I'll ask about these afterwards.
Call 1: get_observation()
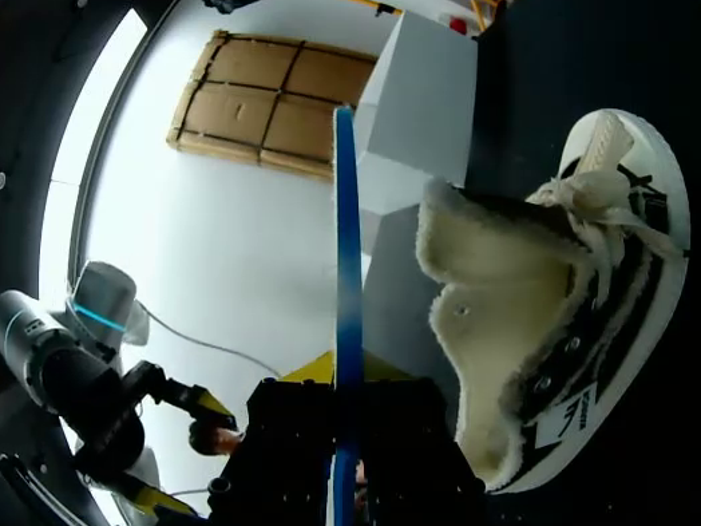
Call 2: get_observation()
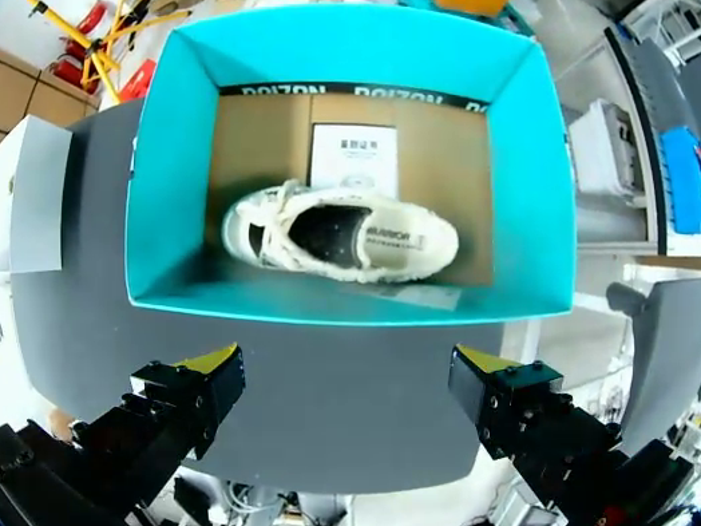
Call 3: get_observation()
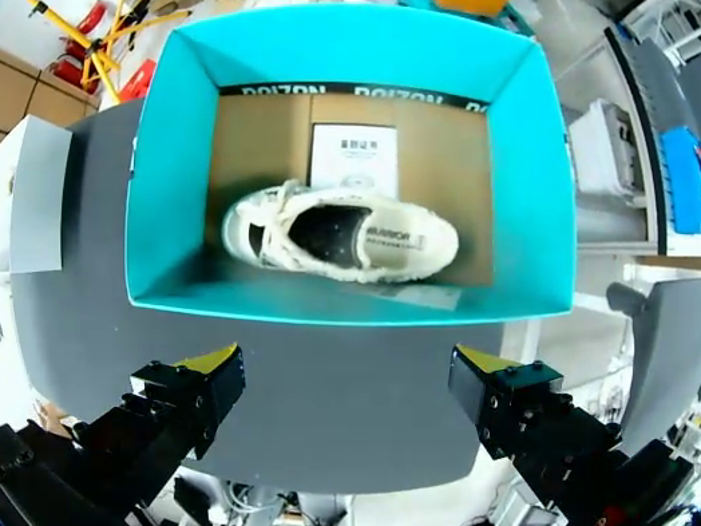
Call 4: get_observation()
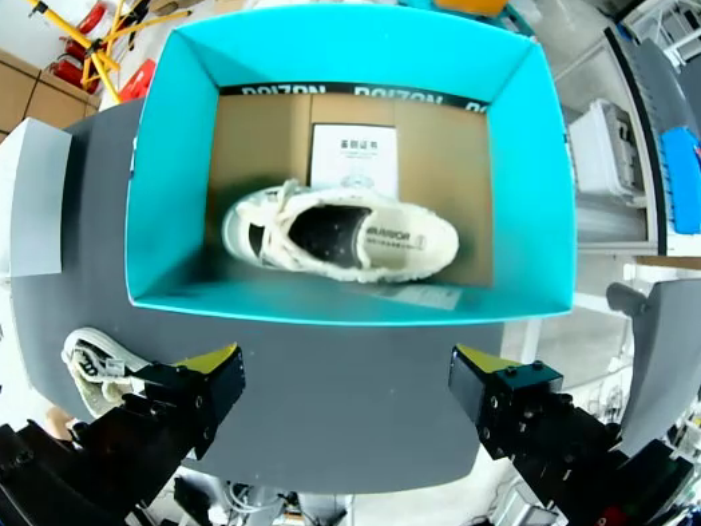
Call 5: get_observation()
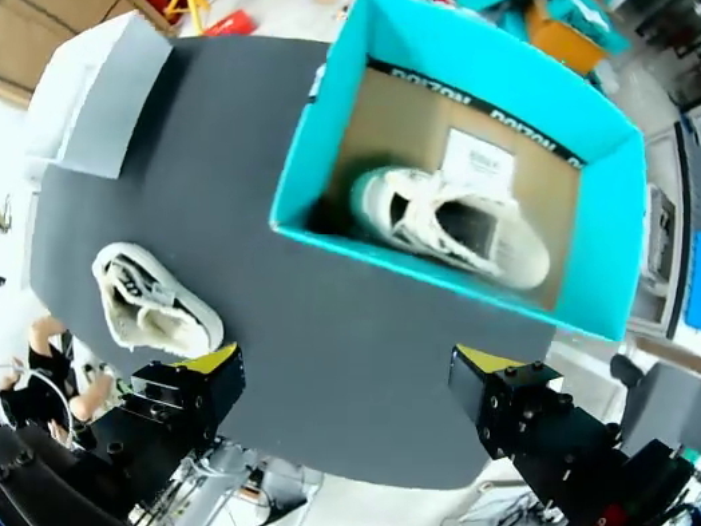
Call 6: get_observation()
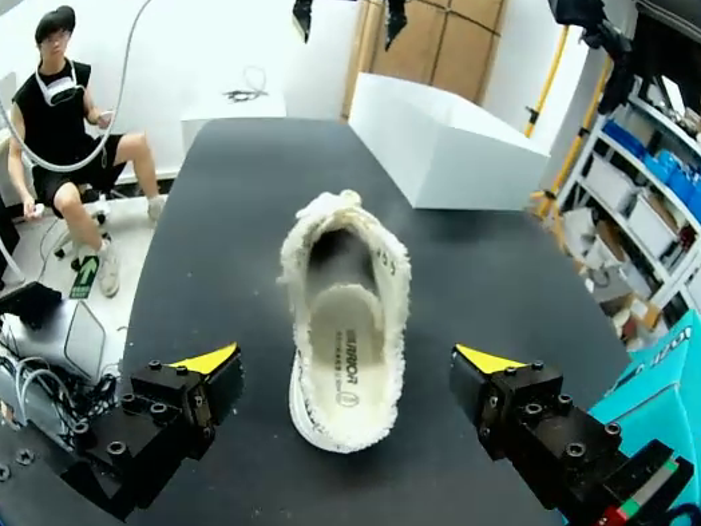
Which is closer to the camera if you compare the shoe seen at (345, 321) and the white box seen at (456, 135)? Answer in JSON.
{"value": "shoe"}
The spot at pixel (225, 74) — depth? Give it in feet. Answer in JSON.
{"value_ft": 3.6}
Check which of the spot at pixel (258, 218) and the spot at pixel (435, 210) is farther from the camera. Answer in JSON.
{"value": "spot at pixel (435, 210)"}
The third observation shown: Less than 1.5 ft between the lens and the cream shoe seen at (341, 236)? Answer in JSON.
{"value": true}
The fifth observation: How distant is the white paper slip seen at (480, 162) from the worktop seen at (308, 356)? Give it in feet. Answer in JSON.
{"value_ft": 1.2}
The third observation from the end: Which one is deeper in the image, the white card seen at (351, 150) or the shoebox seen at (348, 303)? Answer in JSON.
{"value": "white card"}
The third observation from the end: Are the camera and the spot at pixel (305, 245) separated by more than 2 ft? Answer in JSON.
{"value": false}
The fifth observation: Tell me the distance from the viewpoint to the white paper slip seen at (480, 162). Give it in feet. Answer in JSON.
{"value_ft": 1.2}
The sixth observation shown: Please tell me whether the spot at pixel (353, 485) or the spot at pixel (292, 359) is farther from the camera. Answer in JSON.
{"value": "spot at pixel (292, 359)"}
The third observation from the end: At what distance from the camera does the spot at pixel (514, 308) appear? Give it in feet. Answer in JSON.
{"value_ft": 0.7}
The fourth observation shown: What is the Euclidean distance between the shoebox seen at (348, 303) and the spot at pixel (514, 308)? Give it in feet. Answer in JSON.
{"value_ft": 0.5}
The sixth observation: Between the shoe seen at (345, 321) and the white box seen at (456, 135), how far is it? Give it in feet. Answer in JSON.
{"value_ft": 1.0}
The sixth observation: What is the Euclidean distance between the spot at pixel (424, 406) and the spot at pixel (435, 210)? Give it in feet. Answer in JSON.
{"value_ft": 1.0}
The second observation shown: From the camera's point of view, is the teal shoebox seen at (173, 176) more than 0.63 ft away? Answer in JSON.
{"value": true}
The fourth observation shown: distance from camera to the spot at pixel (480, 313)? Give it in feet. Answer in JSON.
{"value_ft": 0.7}
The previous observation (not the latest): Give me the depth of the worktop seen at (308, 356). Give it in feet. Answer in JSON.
{"value_ft": 1.2}
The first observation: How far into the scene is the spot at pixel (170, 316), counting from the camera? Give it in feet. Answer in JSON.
{"value_ft": 4.6}
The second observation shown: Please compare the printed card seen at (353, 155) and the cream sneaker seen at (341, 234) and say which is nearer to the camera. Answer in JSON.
{"value": "cream sneaker"}
